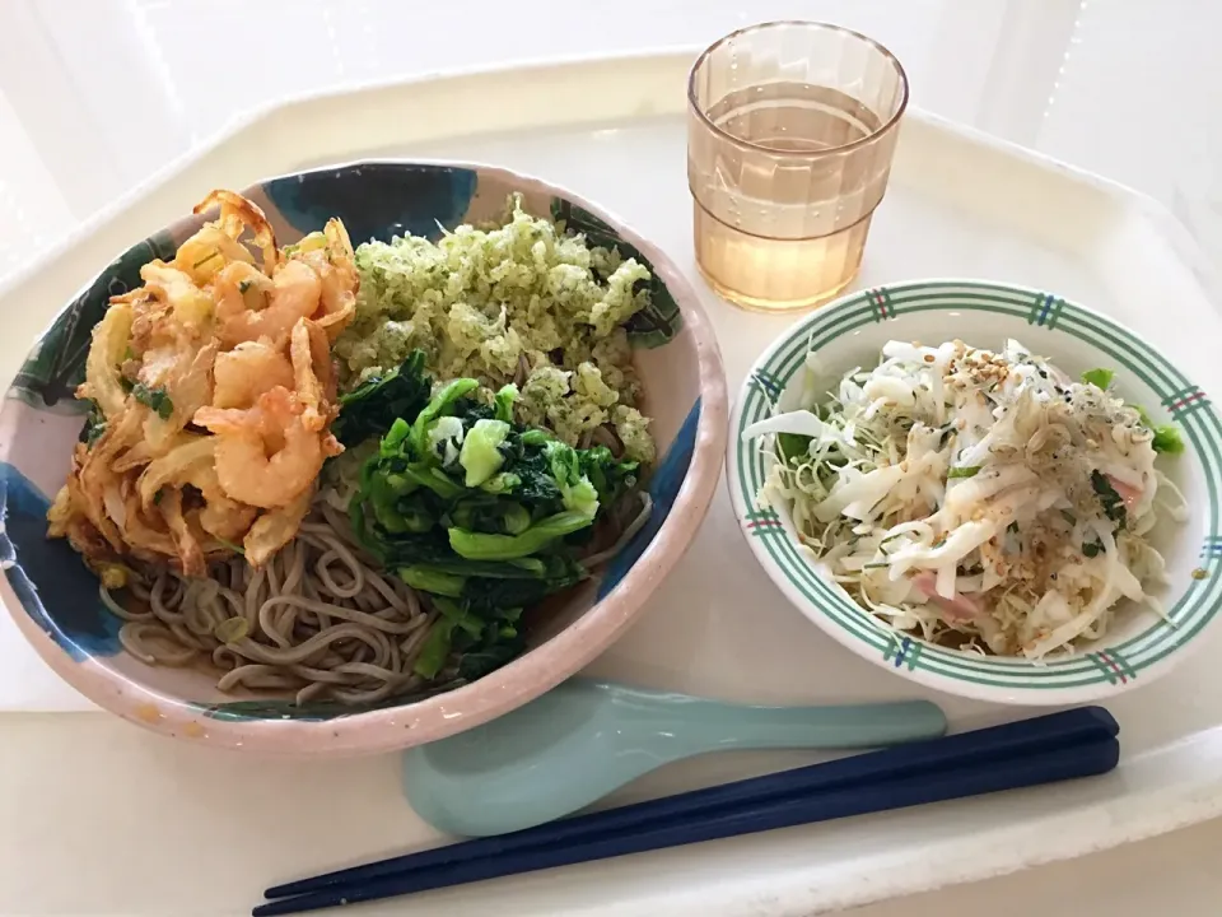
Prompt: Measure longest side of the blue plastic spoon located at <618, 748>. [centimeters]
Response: 14.2

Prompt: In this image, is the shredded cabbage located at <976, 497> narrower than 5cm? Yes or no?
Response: No

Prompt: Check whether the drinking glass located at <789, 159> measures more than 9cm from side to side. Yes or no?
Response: No

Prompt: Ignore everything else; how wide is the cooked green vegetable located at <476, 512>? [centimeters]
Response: 8.3

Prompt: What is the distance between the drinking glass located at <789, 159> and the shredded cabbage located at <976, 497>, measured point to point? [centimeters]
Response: 12.2

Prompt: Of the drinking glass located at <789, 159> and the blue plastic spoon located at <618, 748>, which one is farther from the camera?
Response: drinking glass

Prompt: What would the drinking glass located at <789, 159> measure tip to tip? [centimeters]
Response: 9.3

